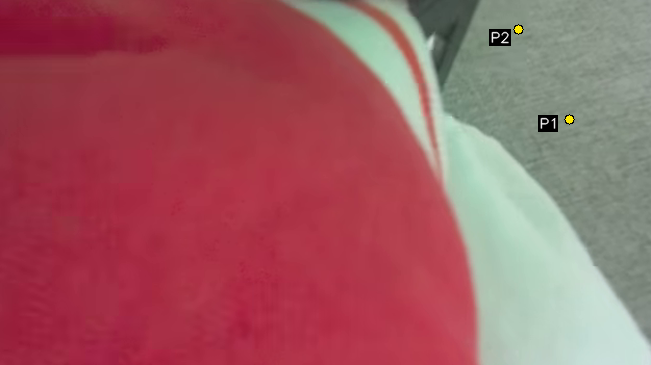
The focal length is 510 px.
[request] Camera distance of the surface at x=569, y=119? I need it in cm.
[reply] approximately 11.1cm
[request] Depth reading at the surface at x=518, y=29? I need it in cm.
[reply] approximately 12.0cm
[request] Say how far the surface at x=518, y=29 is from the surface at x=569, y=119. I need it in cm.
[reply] approximately 2.6cm
